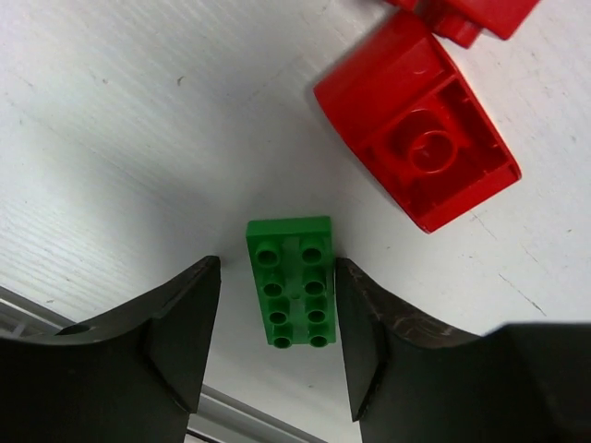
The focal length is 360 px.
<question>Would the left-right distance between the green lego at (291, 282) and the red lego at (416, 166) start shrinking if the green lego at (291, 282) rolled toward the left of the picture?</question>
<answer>no</answer>
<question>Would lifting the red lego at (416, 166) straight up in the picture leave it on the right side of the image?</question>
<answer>yes</answer>
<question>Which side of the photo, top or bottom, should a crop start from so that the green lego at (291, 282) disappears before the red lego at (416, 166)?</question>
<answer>bottom</answer>
